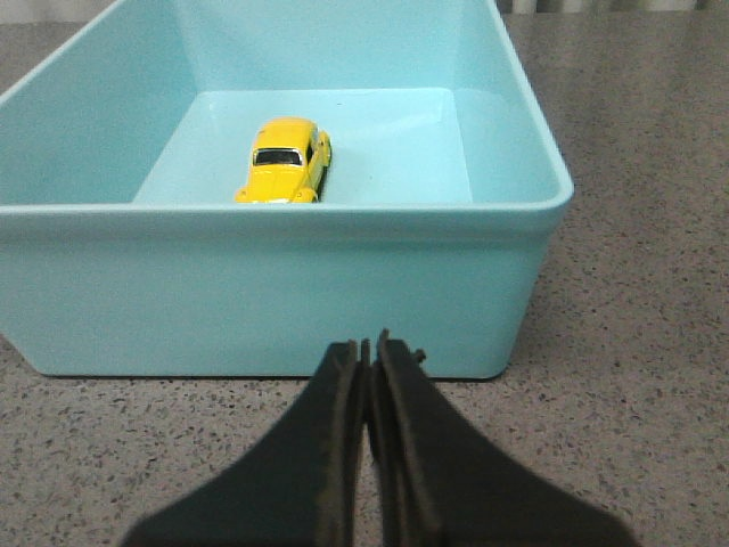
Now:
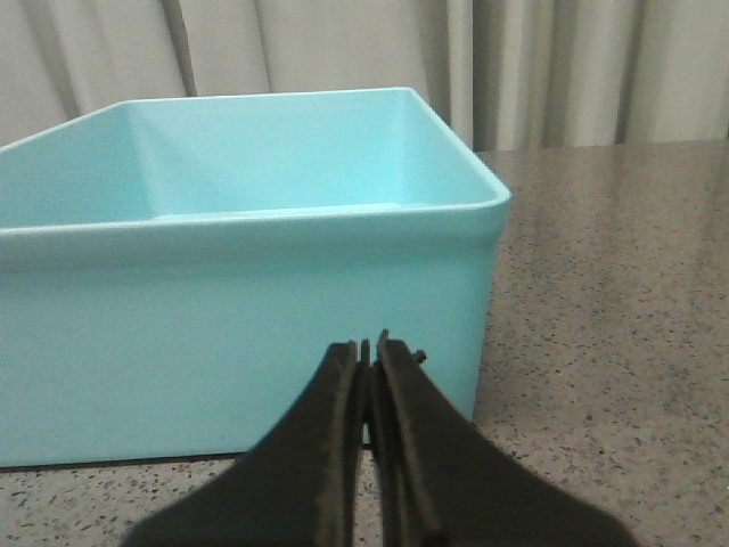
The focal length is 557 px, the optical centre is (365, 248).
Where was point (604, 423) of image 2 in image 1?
[630, 371]
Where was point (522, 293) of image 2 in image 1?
[569, 215]
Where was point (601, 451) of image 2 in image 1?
[624, 400]
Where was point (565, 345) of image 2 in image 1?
[604, 281]
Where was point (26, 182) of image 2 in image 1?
[78, 86]
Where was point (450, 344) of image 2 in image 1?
[497, 313]
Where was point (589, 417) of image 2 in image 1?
[617, 364]
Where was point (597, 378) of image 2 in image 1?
[631, 322]
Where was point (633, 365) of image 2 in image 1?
[668, 309]
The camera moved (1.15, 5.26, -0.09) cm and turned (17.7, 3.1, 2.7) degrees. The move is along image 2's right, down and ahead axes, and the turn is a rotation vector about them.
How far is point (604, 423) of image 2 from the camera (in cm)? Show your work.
Same point in image 1: (630, 371)
Lens distortion: small
With the camera's turn undone = (630, 371) rotated by (-17.7, -3.1, -2.7) degrees = (634, 551)
Parallax in y = 551 - 423 = 128 px
Pixels from centre = 551 - 248 = 303 px
Depth = (focal length * move down - pixels from centre * move ahead) / parallax = (557 * 5.26 - 303 * (-0.09)) / 128 = (2929.82 - (-27.27)) / 128 = 2957.09 / 128 = 23.1 cm
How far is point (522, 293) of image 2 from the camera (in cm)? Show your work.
Same point in image 1: (569, 215)
Lens distortion: small
With the camera's turn undone = (569, 215) rotated by (-17.7, -3.1, -2.7) degrees = (543, 380)
Parallax in y = 380 - 293 = 87 px
Pixels from centre = 380 - 248 = 132 px
Depth = (focal length * move down - pixels from centre * move ahead) / parallax = (557 * 5.26 - 132 * (-0.09)) / 87 = (2929.82 - (-11.88)) / 87 = 2941.7 / 87 = 33.8 cm
